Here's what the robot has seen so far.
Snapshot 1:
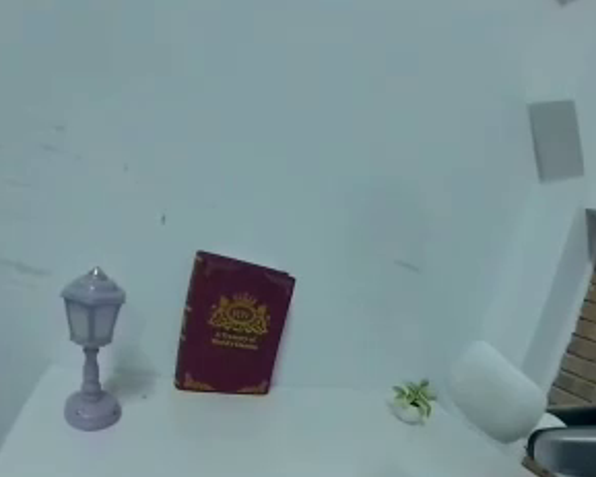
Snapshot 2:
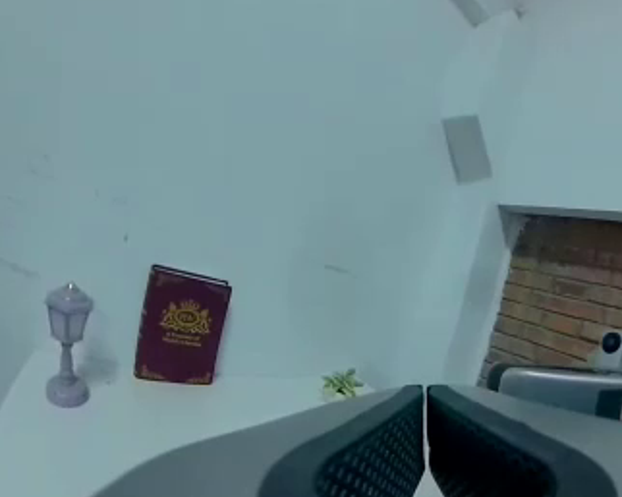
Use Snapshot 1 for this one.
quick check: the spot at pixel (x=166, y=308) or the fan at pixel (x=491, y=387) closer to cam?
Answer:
The fan at pixel (x=491, y=387)
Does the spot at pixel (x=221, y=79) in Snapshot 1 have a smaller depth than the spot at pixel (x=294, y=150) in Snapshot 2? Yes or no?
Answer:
Yes
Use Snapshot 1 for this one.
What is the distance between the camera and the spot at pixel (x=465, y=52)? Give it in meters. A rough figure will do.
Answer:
0.66 metres
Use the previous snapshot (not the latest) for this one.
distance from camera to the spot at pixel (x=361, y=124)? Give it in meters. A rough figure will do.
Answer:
0.61 metres
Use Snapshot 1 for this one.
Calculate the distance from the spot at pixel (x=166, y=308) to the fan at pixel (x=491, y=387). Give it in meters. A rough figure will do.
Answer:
0.51 metres
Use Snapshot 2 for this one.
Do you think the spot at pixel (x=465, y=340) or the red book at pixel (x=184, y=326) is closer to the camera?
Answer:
The red book at pixel (x=184, y=326)
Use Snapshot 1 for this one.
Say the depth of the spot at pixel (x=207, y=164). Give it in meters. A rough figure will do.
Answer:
0.54 metres
